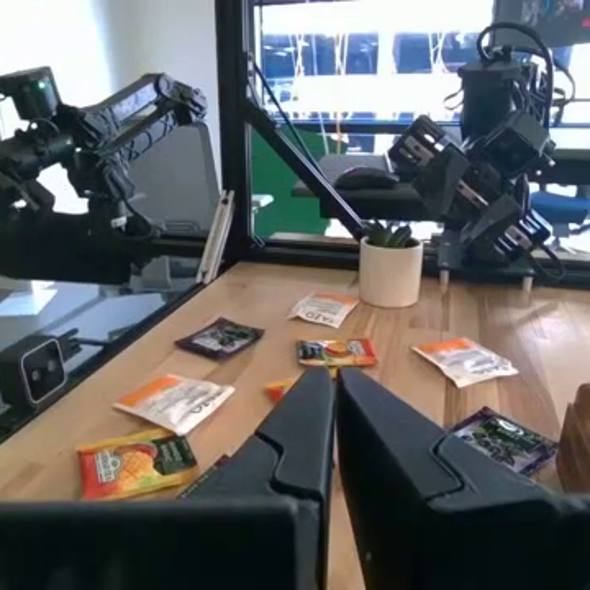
Query: From the camera, how far is the packet near (140,464)?
Result: Around 37cm
Query: Up or down in my own frame, to aim at the packet near (140,464)?
Result: Down
Query: How far sideways must you move the gripper to be aligned with the packet near (140,464)?
Result: 12cm to the left
